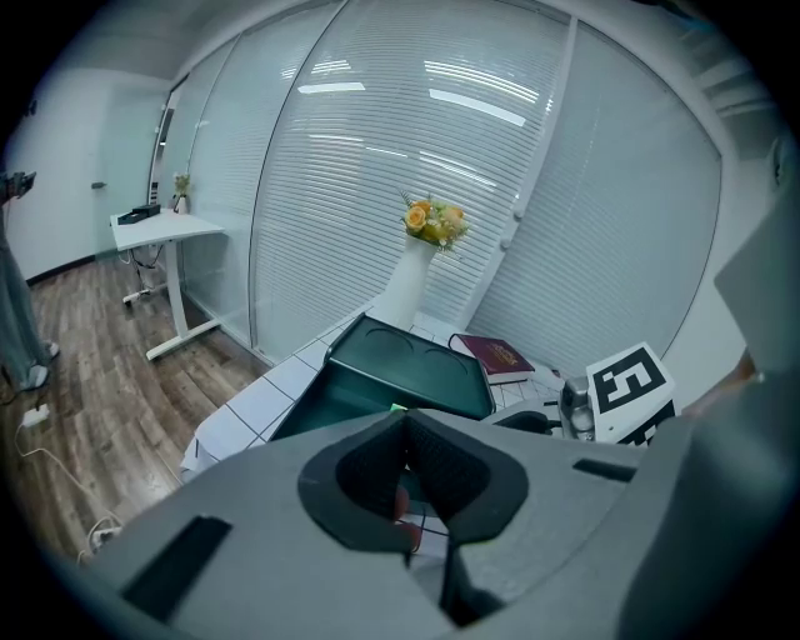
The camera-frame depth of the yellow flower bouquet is 14.1in.
